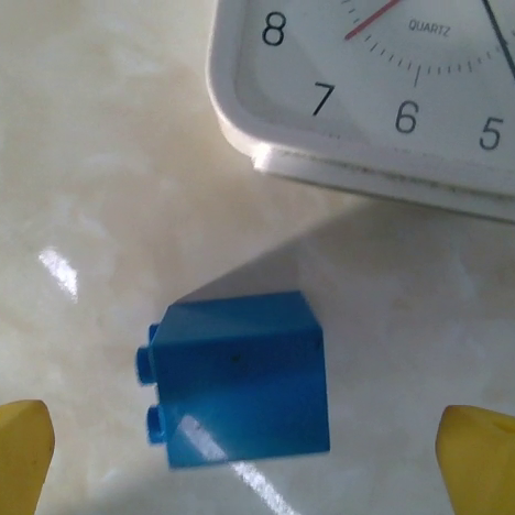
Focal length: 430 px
which direction does the blue lego at column 242, row 380 need to be dragged to reach the white clock, right or left?
right
Up or down in the image: which way must the white clock move to reach the blue lego at column 242, row 380?
down
Would the fingertips undershoot the white clock if the gripper advanced 1.5 centimetres? (yes/no)
Yes
